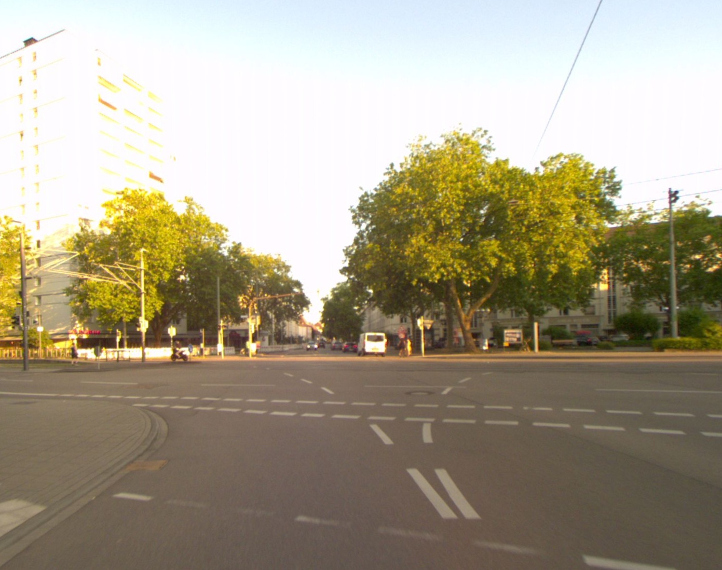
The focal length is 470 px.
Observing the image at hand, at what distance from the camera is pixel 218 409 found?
424 inches

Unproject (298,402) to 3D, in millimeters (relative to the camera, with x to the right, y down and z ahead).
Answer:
(-1706, 3039, 11873)

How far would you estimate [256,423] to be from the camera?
9.07 meters

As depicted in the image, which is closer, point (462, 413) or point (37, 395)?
point (462, 413)

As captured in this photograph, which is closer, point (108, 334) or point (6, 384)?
point (6, 384)

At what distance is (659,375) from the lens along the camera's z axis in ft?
56.1

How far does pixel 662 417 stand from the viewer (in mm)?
9461

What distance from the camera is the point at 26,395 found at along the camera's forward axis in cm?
1465

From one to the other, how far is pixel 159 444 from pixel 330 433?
2.98m

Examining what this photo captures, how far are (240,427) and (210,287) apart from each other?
1899 inches

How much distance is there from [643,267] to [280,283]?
2102 inches

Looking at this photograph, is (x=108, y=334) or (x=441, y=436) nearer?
(x=441, y=436)

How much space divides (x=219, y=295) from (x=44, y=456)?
4816 centimetres

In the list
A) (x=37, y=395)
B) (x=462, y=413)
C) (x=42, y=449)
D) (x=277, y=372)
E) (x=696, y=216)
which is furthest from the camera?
(x=696, y=216)

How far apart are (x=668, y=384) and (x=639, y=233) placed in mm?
60330

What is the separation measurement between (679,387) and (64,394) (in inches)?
728

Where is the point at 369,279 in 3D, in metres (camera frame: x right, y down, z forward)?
(0.30, -0.36, 46.10)

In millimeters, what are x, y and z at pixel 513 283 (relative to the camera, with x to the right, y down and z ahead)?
(15221, 212, 52982)

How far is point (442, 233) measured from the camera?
4471cm

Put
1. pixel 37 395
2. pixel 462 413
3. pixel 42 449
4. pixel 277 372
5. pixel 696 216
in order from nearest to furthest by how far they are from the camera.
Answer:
pixel 42 449 → pixel 462 413 → pixel 37 395 → pixel 277 372 → pixel 696 216

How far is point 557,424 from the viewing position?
8688mm

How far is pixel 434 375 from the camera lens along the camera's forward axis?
1817 centimetres

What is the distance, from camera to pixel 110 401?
41.6 feet
